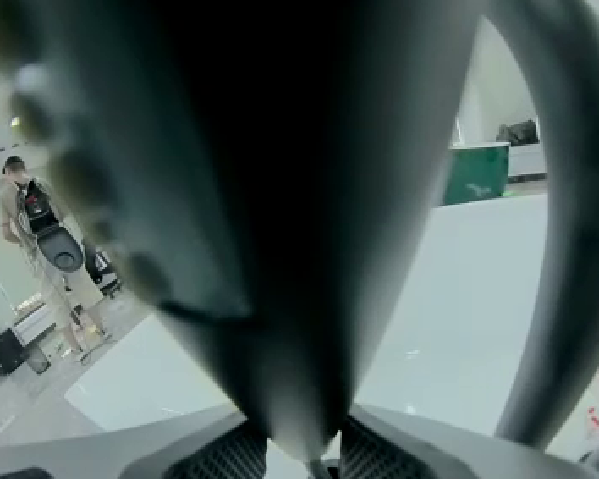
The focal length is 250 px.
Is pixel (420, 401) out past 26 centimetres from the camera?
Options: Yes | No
Yes
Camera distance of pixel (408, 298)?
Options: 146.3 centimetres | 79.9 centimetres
79.9 centimetres
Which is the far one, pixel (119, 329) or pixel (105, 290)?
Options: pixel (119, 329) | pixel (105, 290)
pixel (105, 290)
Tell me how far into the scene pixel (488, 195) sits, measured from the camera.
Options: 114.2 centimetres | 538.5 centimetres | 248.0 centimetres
248.0 centimetres
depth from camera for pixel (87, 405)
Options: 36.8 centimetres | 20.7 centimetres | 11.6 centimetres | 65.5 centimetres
36.8 centimetres
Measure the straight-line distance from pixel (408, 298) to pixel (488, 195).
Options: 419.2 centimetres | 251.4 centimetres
251.4 centimetres
